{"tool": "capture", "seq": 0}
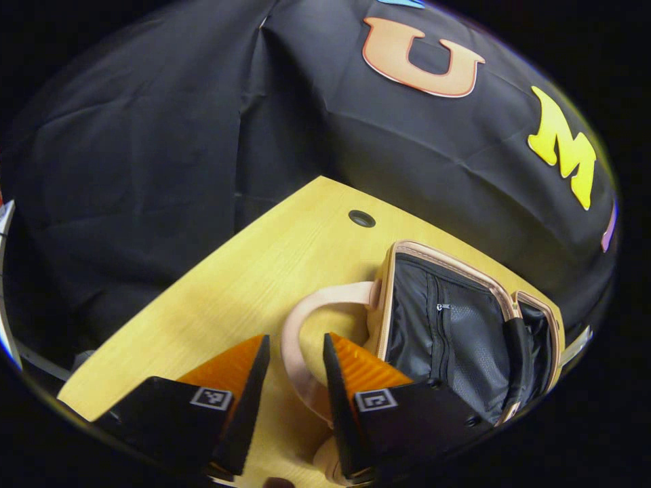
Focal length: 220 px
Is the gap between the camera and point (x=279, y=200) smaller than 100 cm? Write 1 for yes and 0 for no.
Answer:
1
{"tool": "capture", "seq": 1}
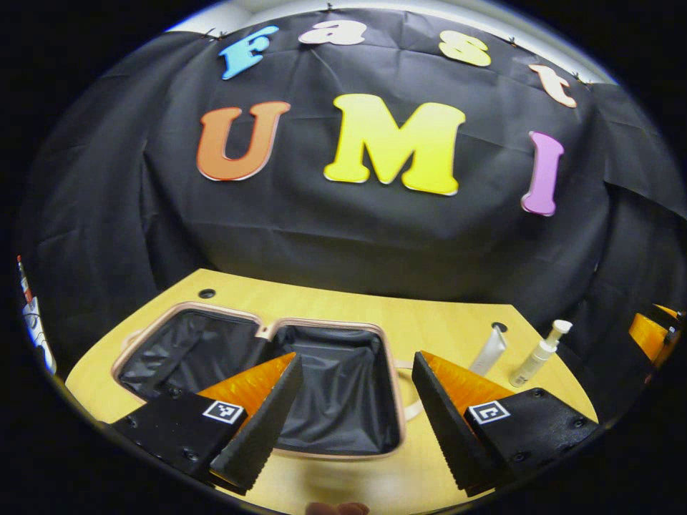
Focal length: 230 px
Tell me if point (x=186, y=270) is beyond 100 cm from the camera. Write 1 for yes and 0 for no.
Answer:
0
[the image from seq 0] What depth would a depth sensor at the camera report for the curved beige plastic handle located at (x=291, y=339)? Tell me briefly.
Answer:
Estimated at 13.8 cm.
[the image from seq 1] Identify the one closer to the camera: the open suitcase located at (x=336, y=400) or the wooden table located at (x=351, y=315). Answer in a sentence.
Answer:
It's the open suitcase.
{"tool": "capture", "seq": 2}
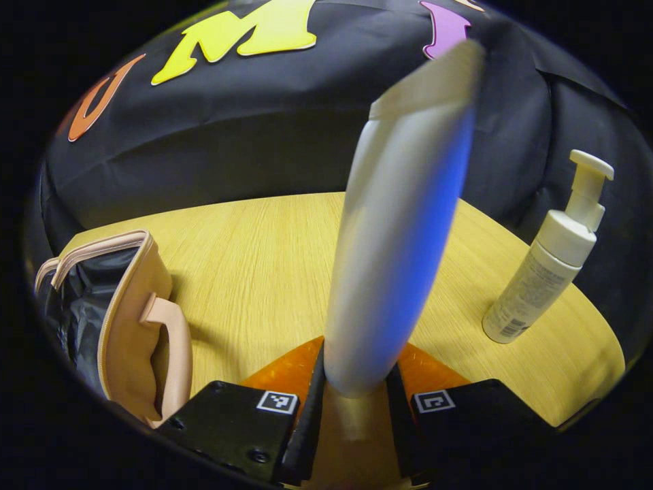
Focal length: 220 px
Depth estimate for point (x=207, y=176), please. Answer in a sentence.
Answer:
I'd say 34.5 cm.
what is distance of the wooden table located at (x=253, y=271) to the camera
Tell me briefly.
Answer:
Around 21.1 cm.
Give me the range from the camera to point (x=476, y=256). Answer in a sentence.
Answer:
Its depth is about 21.8 cm.
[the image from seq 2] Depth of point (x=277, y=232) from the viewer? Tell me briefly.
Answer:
27.9 cm, roughly.
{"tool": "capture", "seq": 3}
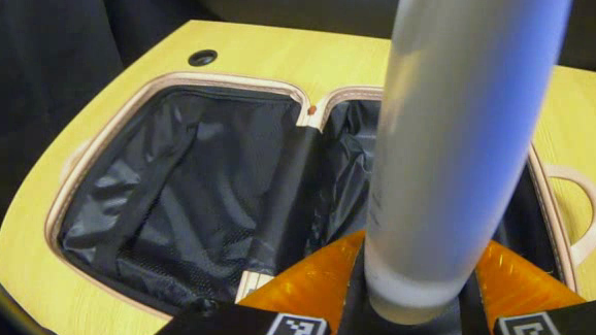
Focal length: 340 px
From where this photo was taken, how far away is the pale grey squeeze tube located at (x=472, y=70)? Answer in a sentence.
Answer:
I'd estimate 5.0 cm.
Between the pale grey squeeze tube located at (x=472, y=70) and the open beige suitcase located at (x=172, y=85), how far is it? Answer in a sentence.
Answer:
That's roughly 38.6 cm.
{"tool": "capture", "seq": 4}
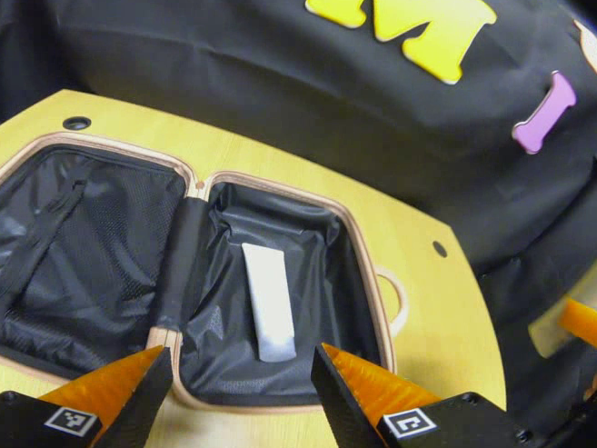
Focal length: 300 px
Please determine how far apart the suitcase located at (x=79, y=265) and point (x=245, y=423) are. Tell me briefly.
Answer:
Somewhere around 22.3 cm.
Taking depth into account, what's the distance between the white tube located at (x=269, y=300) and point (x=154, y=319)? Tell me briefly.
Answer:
Close to 13.2 cm.
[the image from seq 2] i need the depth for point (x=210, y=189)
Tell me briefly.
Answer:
Maybe 36.3 cm.
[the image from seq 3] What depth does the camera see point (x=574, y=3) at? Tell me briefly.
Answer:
30.9 cm or so.
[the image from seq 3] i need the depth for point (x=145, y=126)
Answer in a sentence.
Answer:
I'd estimate 34.8 cm.
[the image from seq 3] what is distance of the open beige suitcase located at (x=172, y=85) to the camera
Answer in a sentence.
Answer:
Its depth is about 37.5 cm.
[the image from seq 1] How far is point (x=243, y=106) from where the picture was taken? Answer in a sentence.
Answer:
It's 49.5 cm away.
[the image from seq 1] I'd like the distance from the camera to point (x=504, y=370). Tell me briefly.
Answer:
Close to 32.7 cm.
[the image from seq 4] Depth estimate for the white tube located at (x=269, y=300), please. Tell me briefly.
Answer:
About 29.3 cm.
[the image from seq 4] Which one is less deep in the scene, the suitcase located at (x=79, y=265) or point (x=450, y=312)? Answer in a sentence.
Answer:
The nearer one is the suitcase located at (x=79, y=265).
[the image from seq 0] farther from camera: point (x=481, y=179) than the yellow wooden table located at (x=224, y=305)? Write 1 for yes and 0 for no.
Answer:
1
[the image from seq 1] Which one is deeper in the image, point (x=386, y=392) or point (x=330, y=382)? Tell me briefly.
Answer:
Farther: point (x=330, y=382)
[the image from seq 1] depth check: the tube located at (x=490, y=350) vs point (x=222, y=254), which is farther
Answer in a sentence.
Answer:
Point (x=222, y=254) sits farther back.
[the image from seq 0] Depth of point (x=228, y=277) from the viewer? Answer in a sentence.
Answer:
I'd estimate 19.0 cm.
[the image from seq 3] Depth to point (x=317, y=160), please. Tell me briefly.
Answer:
28.3 cm from the camera.
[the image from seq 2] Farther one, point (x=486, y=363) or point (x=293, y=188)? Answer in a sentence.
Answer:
Point (x=293, y=188) is deeper.
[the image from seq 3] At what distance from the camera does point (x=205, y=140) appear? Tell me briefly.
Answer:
32.9 cm or so.
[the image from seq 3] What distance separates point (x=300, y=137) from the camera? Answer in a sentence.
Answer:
It's about 29.0 cm away.
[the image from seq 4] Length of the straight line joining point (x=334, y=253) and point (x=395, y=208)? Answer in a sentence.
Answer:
My estimate is 32.7 cm.
